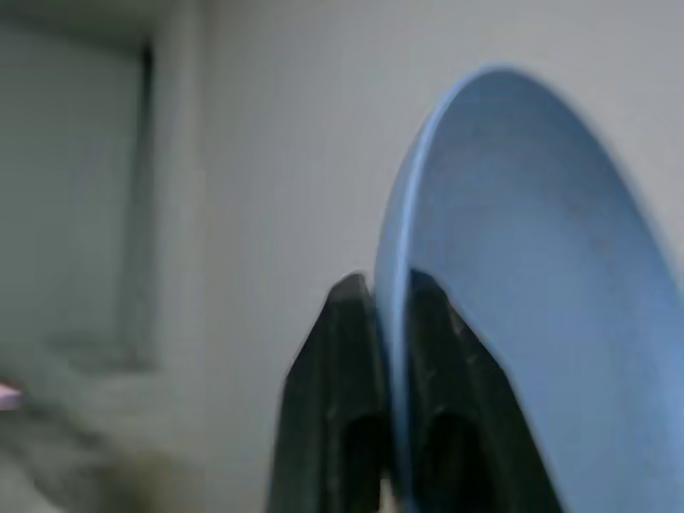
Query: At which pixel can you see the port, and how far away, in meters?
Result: This image doesn't seem to have a port in it.
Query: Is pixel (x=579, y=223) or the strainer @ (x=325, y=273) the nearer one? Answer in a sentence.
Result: I don't see any strainer in this image.
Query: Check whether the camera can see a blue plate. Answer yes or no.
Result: Yes.
